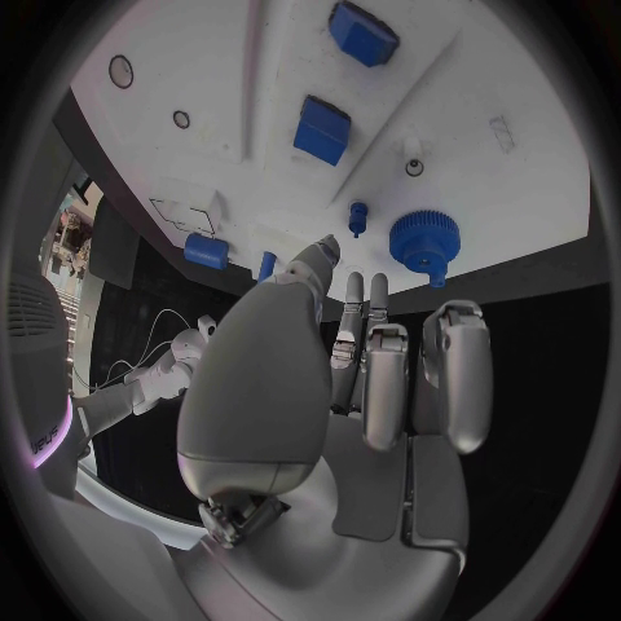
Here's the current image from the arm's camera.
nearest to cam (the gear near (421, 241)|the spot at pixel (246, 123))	the spot at pixel (246, 123)
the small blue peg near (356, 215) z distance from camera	11.8 cm
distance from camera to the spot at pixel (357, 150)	7.4 cm
